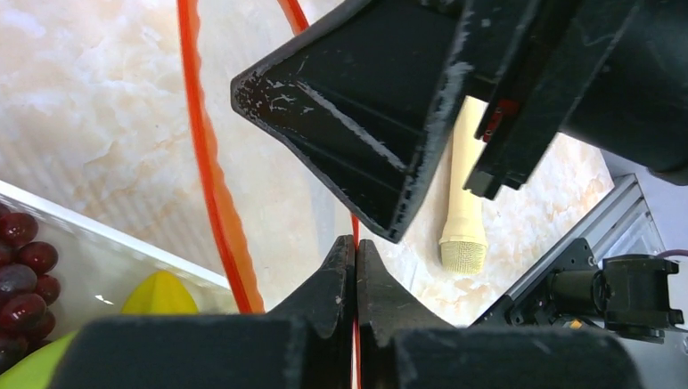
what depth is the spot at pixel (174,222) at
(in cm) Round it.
30 centimetres.

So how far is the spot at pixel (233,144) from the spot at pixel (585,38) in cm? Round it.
30 centimetres.

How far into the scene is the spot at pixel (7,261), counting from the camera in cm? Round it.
22 centimetres.

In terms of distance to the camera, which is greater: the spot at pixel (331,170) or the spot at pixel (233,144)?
The spot at pixel (233,144).

